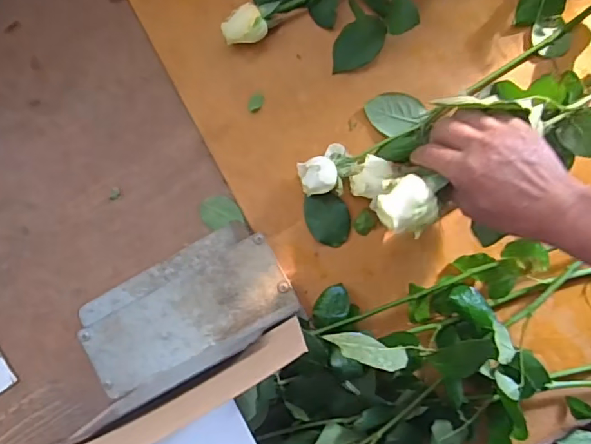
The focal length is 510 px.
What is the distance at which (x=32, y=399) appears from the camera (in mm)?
528

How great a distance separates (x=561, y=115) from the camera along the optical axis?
0.50 m

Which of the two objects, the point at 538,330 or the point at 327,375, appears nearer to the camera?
the point at 327,375

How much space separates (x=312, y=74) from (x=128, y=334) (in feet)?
1.10

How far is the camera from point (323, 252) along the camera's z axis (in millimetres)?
543

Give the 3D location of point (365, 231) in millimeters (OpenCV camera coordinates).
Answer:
(71, 10, 543)

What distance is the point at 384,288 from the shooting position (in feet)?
1.78

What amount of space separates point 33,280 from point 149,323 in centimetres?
14.2

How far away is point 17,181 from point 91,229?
0.10 metres

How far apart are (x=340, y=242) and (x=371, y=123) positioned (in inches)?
5.18

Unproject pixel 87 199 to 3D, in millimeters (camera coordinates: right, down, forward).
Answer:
(-227, -24, 538)

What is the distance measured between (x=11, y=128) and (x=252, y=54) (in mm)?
279

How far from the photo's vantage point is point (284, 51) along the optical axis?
55.3 cm

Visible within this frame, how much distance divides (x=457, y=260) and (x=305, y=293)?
15.9 centimetres

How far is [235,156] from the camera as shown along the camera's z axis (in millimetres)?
545

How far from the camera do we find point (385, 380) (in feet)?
1.74

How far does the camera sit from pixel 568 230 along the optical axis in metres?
0.40

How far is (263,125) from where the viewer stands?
550 millimetres

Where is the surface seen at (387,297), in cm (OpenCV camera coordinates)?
(9.4, 7.8, 54.4)
